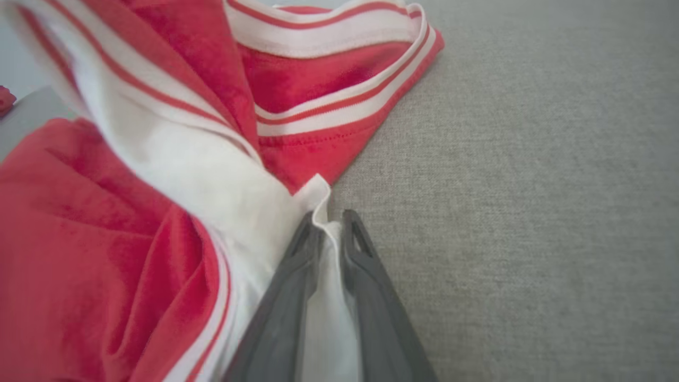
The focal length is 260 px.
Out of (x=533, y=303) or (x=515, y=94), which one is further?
(x=515, y=94)

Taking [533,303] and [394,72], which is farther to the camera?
[394,72]

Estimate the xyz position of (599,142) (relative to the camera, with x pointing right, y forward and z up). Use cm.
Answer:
(11.2, 10.9, 3.0)

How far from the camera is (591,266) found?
85mm

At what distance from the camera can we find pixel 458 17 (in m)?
0.20

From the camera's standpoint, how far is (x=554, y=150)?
4.37 inches

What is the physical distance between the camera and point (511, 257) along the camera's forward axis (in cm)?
9.2

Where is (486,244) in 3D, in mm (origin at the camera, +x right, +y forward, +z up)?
(53, 96, -12)

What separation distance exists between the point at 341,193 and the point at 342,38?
0.08 metres

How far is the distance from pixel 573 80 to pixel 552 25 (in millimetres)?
72

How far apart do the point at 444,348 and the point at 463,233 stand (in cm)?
4.2

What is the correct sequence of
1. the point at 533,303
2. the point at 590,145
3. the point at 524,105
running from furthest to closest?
the point at 524,105
the point at 590,145
the point at 533,303

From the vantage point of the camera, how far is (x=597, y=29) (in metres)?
0.16

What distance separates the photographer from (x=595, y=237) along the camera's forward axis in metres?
0.09

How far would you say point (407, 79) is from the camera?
0.14 metres

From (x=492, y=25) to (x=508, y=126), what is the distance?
0.12 m

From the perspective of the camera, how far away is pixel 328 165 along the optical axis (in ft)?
0.40

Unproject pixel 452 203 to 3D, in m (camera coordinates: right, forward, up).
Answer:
(0.046, 0.107, 0.004)

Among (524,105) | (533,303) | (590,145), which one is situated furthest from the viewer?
(524,105)

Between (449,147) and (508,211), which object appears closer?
(508,211)

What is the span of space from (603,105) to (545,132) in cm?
3.6

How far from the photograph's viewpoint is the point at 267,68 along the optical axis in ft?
0.42

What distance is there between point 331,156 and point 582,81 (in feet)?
0.46
